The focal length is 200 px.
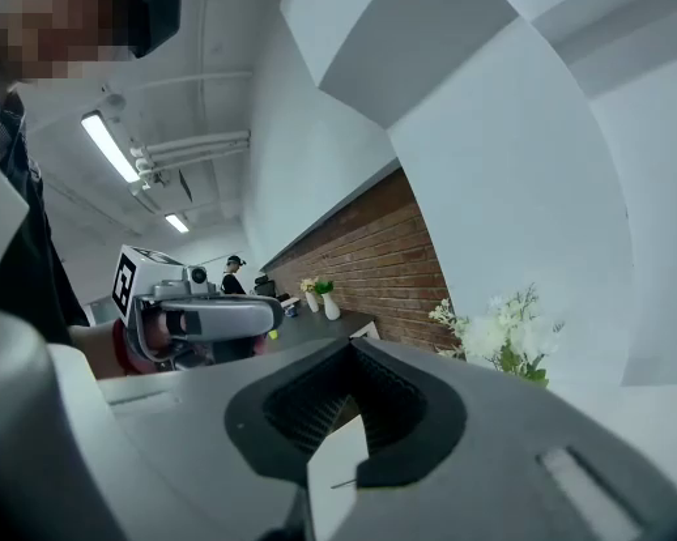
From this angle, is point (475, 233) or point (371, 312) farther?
point (371, 312)

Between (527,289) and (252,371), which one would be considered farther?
(527,289)

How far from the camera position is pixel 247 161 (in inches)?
85.35

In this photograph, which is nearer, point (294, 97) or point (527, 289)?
point (527, 289)

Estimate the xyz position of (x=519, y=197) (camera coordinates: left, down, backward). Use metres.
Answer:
(-0.326, -0.121, -0.253)

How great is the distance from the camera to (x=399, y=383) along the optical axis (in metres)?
0.073

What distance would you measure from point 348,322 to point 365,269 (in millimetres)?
402

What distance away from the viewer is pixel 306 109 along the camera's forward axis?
0.773 metres

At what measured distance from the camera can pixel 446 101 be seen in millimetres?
274

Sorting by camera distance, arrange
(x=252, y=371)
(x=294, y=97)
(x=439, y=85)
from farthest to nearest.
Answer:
1. (x=294, y=97)
2. (x=439, y=85)
3. (x=252, y=371)

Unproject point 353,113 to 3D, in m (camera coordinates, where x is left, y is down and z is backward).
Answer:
(-0.046, -0.556, -0.559)

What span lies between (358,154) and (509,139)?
0.510 meters

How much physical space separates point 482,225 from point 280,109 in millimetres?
1344

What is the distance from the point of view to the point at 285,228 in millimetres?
1681

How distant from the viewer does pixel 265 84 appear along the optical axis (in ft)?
3.427

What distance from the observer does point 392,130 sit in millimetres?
417

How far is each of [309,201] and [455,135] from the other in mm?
916

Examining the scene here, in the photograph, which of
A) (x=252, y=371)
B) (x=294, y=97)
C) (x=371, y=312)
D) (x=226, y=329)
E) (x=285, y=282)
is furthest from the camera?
(x=285, y=282)

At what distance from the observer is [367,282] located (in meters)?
1.184

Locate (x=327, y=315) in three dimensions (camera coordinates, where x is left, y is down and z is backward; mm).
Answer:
(83, 334, -1450)

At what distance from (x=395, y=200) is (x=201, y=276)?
73.8 centimetres

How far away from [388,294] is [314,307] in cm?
93.3

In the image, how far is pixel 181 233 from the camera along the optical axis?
13.066 feet
